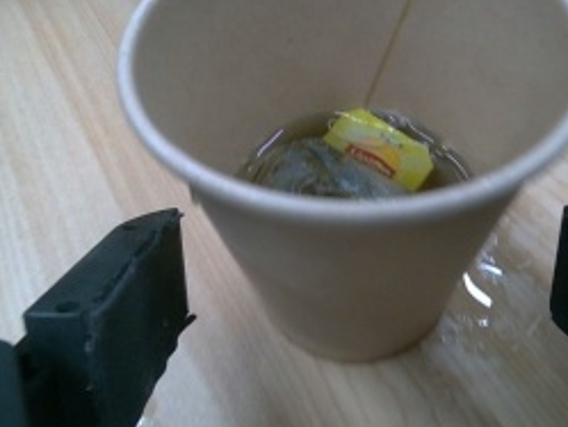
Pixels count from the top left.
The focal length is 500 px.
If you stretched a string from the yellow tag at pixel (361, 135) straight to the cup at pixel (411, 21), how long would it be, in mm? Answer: 30 millimeters
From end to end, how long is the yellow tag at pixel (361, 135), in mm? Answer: 26 millimeters
